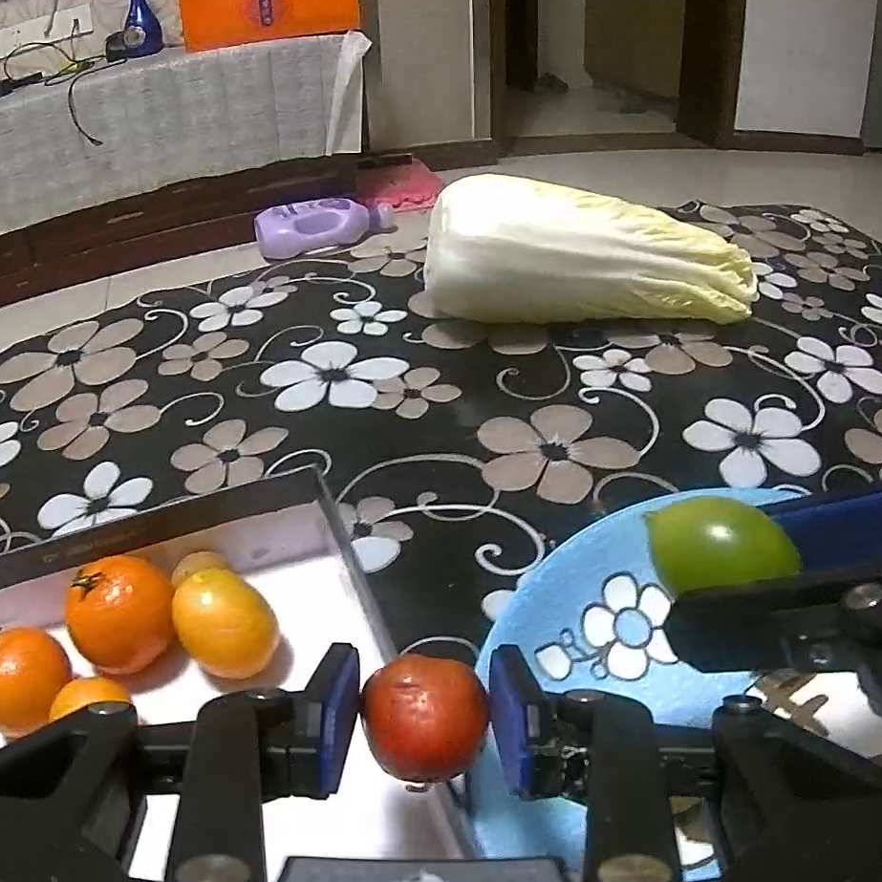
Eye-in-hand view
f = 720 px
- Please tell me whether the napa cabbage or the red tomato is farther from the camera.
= napa cabbage
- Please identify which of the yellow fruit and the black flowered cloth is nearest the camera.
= yellow fruit
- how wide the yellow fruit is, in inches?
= 1.6
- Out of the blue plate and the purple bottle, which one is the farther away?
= purple bottle
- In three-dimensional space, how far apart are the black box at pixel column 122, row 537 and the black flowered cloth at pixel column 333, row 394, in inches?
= 6.0
